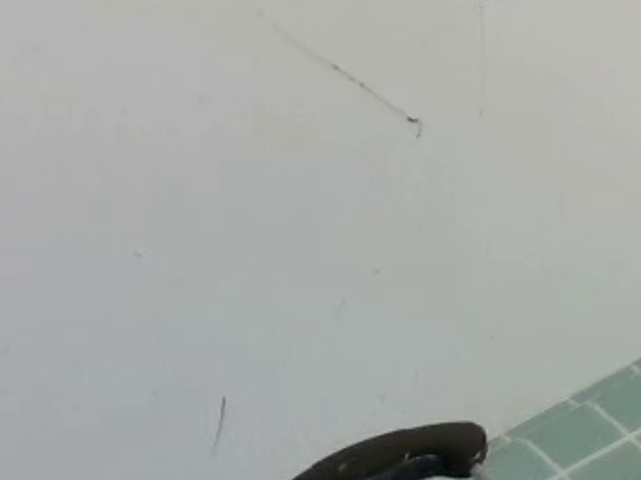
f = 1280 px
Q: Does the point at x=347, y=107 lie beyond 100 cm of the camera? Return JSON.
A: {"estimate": false}
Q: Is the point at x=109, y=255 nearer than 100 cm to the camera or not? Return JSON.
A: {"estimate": true}
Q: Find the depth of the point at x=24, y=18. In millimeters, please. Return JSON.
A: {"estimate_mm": 443}
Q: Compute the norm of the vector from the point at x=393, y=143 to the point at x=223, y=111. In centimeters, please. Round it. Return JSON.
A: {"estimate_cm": 9}
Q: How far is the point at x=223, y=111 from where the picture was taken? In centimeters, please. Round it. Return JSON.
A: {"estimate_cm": 50}
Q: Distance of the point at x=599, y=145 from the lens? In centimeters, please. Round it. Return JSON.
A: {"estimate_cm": 65}
